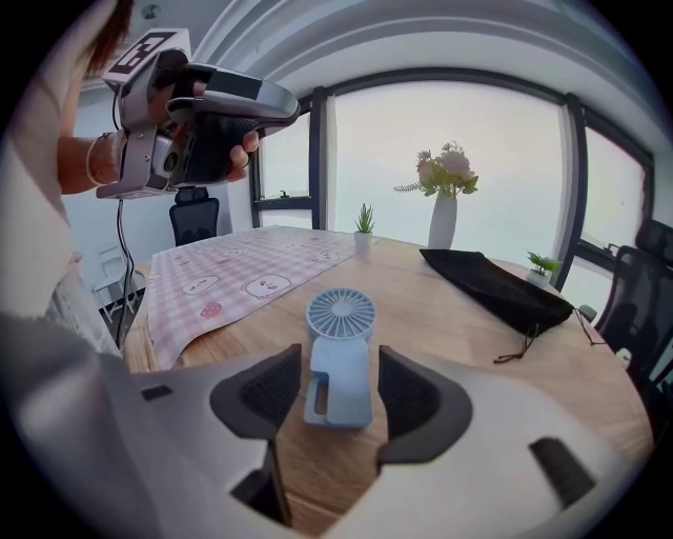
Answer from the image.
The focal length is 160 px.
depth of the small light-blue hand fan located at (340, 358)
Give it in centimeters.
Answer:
Its depth is about 11.4 centimeters.
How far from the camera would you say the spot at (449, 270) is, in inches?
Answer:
About 13.2 inches from the camera.
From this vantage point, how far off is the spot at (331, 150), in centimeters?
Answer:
Close to 102.8 centimeters.
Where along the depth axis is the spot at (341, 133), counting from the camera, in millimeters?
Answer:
Maybe 960 millimeters.
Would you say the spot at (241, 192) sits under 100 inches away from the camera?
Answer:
Yes.
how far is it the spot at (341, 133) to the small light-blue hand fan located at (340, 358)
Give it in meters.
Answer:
It's about 1.368 meters.
